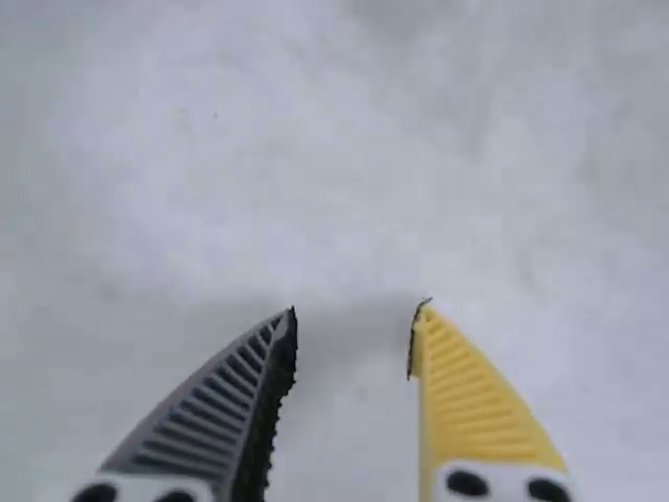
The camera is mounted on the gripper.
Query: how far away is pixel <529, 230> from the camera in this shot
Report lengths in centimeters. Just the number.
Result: 12.6
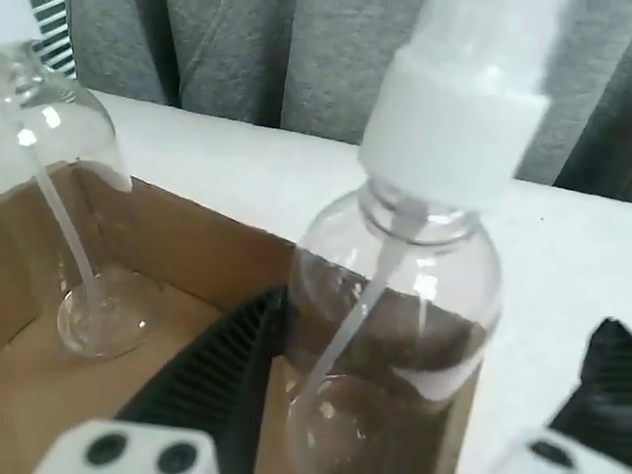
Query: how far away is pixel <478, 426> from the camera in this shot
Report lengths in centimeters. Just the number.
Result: 17.4
